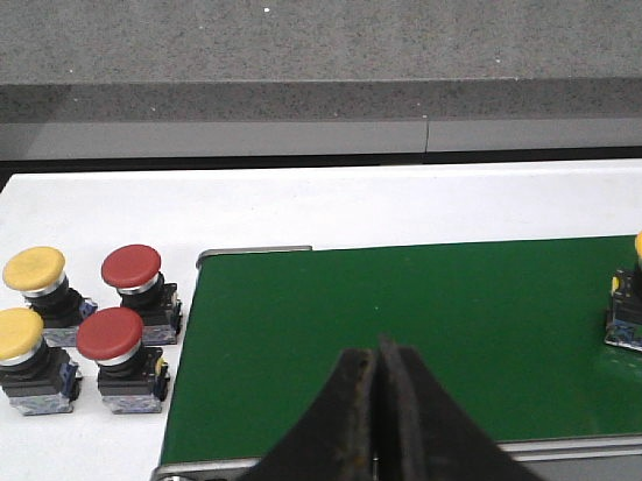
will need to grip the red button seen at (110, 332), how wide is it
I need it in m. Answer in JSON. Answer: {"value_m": 0.036}
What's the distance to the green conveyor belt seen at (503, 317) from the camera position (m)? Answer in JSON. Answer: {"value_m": 0.356}
